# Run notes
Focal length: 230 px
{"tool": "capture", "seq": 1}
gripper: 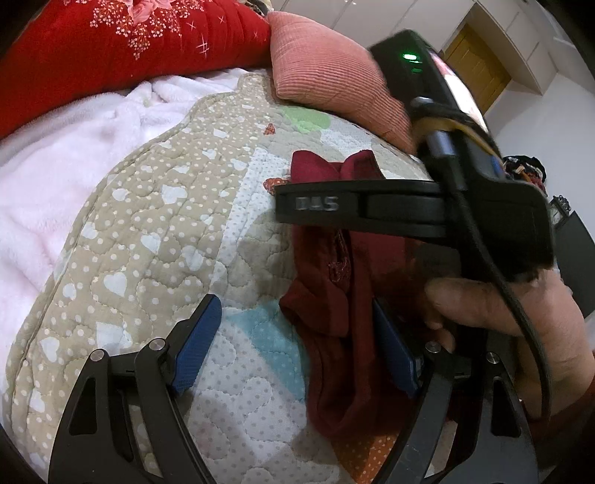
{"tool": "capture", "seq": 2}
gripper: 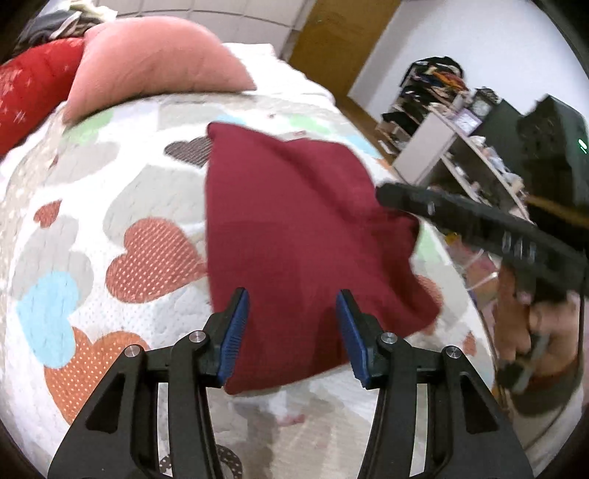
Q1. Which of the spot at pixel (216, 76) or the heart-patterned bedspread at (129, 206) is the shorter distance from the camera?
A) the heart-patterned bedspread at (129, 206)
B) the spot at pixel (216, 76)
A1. A

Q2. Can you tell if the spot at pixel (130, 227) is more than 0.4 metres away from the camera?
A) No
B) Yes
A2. A

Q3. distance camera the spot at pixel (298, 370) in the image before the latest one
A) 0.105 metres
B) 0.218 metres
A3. A

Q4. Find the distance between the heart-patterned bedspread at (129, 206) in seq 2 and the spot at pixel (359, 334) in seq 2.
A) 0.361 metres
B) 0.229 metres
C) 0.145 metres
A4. B

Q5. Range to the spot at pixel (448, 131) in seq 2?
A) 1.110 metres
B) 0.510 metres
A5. A

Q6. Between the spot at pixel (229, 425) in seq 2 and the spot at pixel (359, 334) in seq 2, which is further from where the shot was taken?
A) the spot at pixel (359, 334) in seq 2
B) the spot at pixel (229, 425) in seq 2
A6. B

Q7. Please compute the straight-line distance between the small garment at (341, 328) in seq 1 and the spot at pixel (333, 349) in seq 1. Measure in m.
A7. 0.012 metres

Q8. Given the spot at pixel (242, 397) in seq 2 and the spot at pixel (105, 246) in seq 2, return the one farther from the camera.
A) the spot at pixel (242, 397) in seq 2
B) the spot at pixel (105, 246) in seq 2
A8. B

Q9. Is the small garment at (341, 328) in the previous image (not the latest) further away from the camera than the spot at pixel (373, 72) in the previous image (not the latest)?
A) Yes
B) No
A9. B

